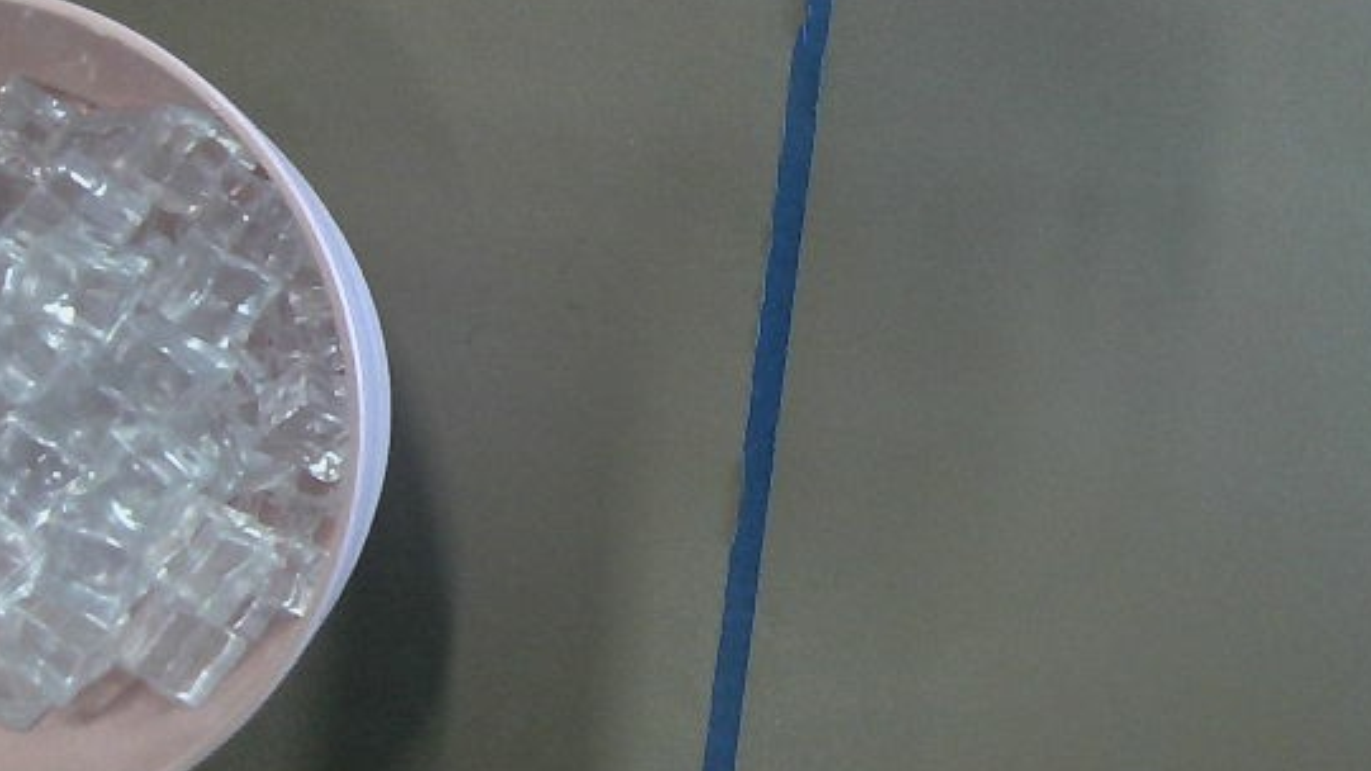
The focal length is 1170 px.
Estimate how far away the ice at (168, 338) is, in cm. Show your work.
Real size: about 15.8 cm
Endpoints: (168, 107), (168, 696)
Apparent size = 696 - 107 = 589 px
Distance = focal length * real size / apparent size = 1170 * 15.8 / 589 = 31.4 cm
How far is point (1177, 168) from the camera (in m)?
0.361
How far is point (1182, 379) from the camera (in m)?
0.364
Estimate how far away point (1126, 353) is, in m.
0.363
